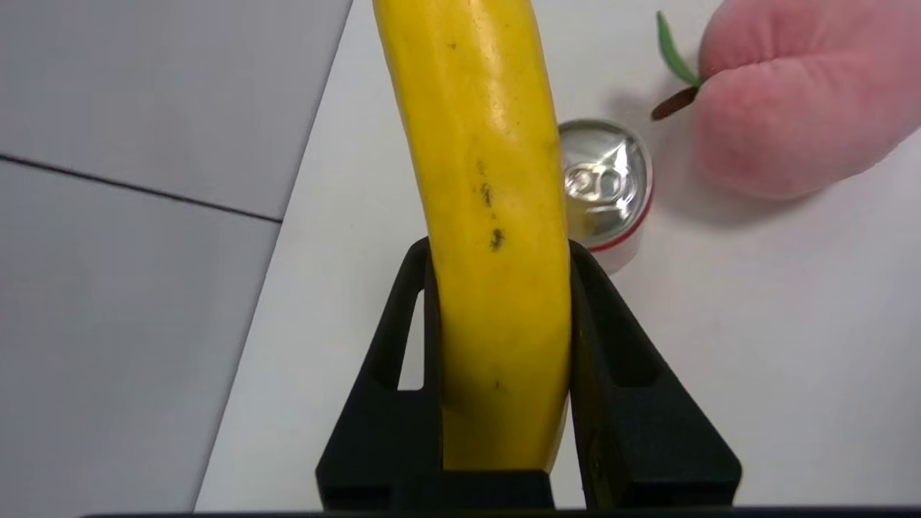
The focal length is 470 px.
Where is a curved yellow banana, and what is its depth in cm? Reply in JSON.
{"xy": [462, 44], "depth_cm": 8.5}
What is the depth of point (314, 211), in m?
0.436
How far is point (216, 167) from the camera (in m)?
0.357
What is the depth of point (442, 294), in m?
0.101
